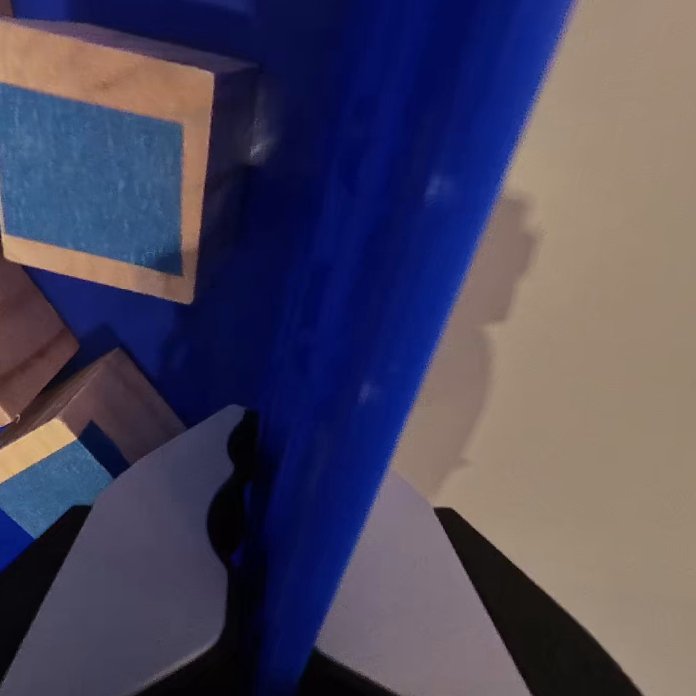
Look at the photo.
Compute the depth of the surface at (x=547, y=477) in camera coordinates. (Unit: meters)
0.170 meters
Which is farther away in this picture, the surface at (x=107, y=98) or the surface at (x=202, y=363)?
the surface at (x=202, y=363)
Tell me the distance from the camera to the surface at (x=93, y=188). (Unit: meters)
0.098 meters
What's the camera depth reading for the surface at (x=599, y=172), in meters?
0.136 meters
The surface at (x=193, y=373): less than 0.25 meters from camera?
yep
